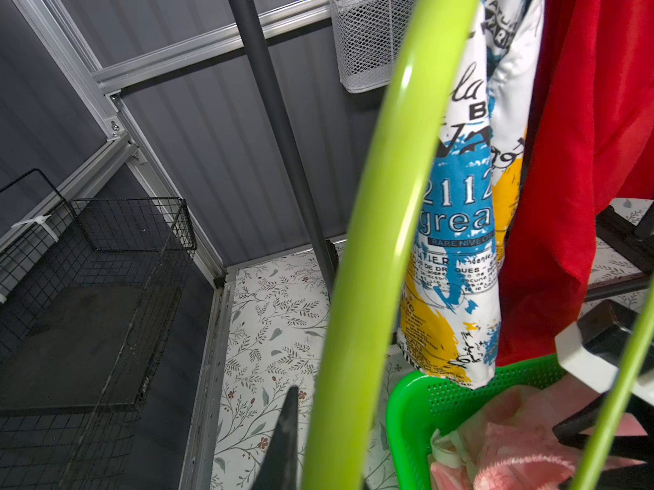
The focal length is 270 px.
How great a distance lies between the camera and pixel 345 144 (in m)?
0.615

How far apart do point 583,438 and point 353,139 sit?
541 millimetres

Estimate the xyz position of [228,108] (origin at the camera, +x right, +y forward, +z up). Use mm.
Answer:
(-196, 528, 251)

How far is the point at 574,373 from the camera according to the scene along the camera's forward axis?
197 millimetres

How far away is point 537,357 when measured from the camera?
36.9 centimetres

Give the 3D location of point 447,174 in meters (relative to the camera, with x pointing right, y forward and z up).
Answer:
(0.078, 0.186, 0.043)

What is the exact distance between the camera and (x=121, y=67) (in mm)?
439

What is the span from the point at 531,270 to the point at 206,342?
62.8cm

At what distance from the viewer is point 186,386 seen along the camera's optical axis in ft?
1.750

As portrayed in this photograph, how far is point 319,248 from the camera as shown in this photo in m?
0.433

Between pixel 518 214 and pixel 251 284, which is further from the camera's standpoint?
pixel 251 284

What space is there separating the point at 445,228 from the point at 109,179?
0.537m

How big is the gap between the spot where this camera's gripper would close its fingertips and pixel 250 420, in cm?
45.1

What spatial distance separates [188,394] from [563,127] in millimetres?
657

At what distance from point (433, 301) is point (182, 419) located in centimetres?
51.5

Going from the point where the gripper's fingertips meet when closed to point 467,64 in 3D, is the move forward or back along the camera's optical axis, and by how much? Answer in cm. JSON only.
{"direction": "forward", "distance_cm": 6.1}

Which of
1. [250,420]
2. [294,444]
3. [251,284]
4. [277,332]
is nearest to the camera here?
[294,444]

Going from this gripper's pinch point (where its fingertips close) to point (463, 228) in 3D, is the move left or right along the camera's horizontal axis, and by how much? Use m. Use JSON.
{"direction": "right", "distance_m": 0.102}

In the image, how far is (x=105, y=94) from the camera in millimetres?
455

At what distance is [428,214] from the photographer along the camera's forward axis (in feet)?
0.693

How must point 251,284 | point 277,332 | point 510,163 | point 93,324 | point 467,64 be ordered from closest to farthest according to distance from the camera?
point 467,64, point 510,163, point 93,324, point 277,332, point 251,284

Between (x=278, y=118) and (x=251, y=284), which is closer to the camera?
(x=278, y=118)

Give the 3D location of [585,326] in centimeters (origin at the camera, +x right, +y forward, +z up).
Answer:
(17.6, 20.1, -5.2)

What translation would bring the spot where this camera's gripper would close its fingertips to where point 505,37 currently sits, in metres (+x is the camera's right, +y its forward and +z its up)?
(0.107, 0.068, 0.160)

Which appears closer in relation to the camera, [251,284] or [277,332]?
[277,332]

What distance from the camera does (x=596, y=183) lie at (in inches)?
9.96

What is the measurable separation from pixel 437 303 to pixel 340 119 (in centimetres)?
44.6
